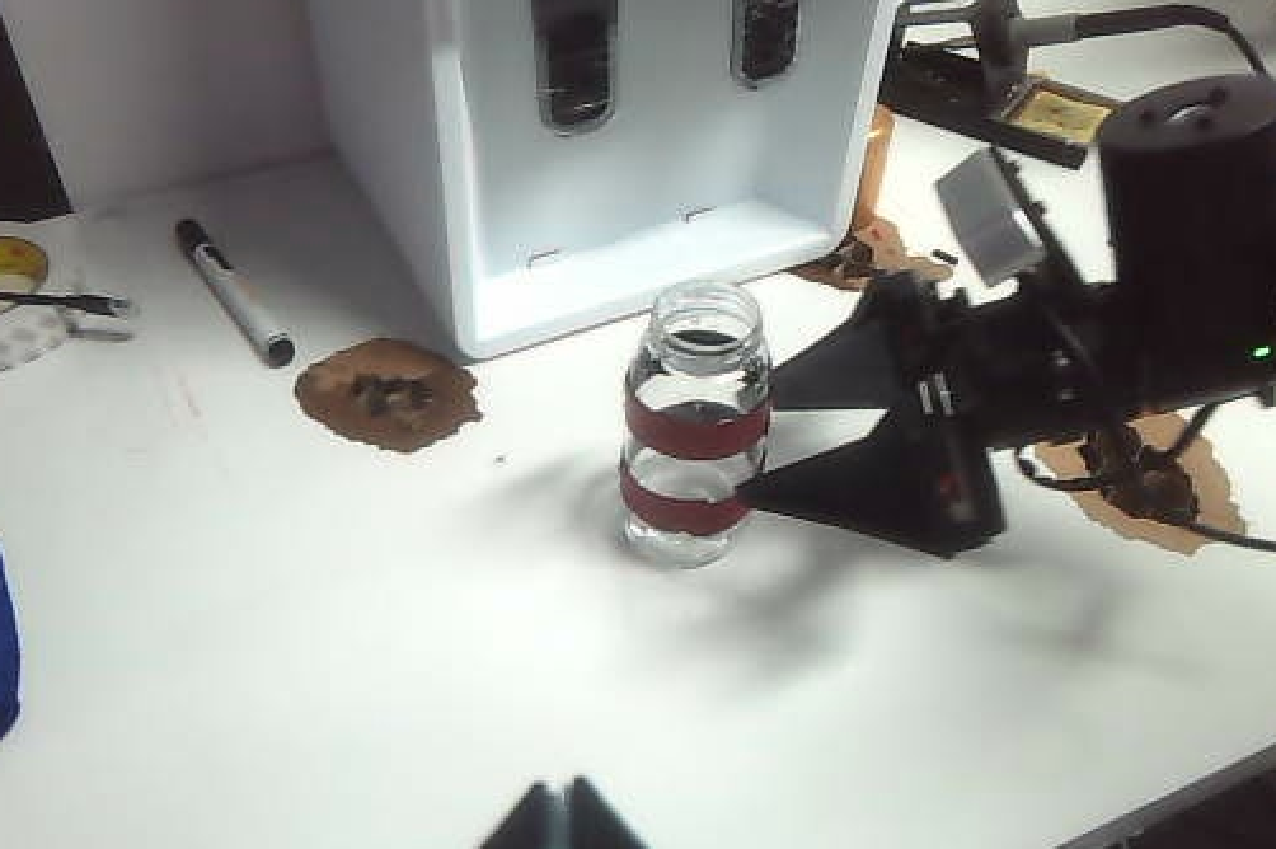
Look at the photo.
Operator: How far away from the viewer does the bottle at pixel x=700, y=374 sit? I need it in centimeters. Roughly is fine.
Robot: about 46 cm
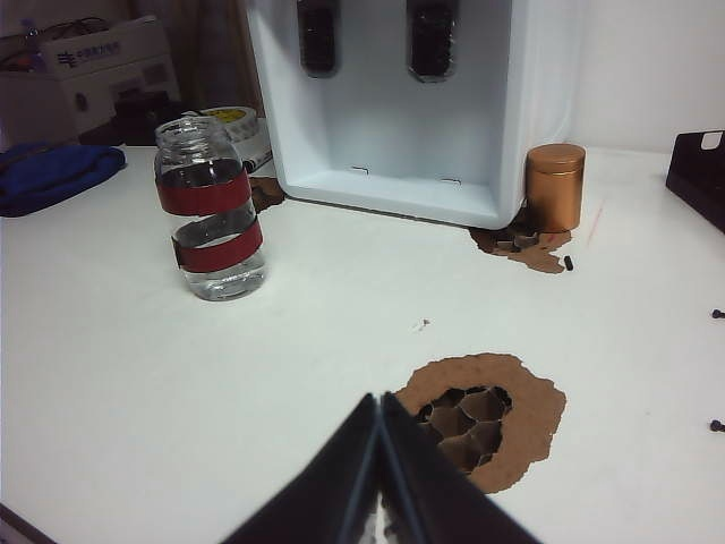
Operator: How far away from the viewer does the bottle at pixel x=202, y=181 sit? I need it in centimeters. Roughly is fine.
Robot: about 35 cm
